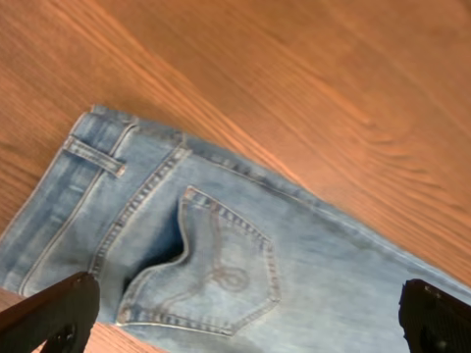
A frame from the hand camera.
The stitched back pocket: lateral and vertical shift needed to align the TCP?
A) right 4.7 centimeters and up 18.0 centimeters
B) left 4.7 centimeters and down 18.0 centimeters
C) left 4.7 centimeters and up 18.0 centimeters
D) right 4.7 centimeters and down 18.0 centimeters
=> B
Along the approach direction, how far is the jeans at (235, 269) past the fingertips?
A) 19.0 centimeters
B) 10.5 centimeters
C) 34.4 centimeters
D) 5.8 centimeters
=> A
how far in front of the tool tip is the stitched back pocket, along the approach
A) 37.1 centimeters
B) 54.5 centimeters
C) 17.2 centimeters
D) 25.3 centimeters
=> C
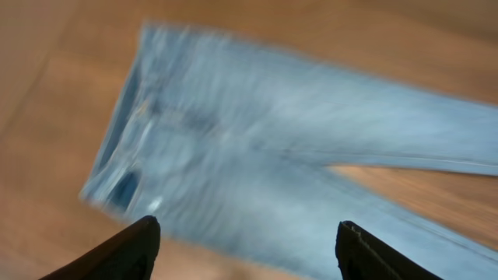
Along the approach direction, how far is the jeans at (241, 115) past the fingertips?
A) 41.7 centimeters
B) 21.3 centimeters
=> A
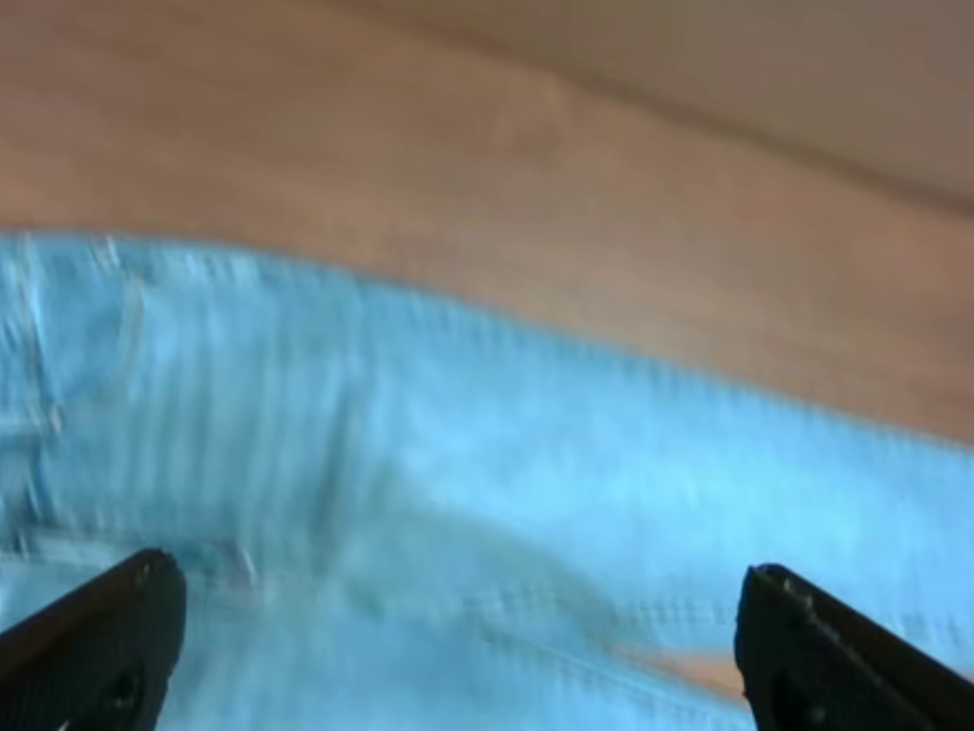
Along the approach direction, how far is the blue cloth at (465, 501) past the fingertips?
A) 162.3 centimeters
B) 94.4 centimeters
C) 32.0 centimeters
D) 54.9 centimeters
=> C
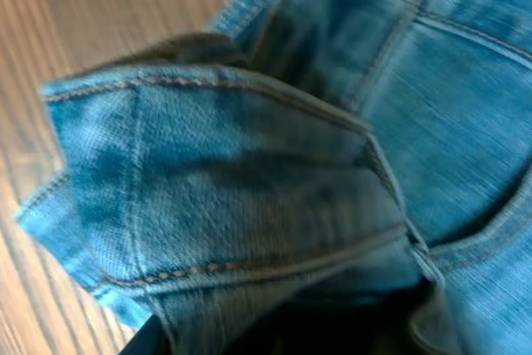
Along the approach direction, how far is the blue cloth at (523, 87) past the fingertips?
A) 8.8 centimeters
B) 6.0 centimeters
C) 12.8 centimeters
D) 18.8 centimeters
=> B
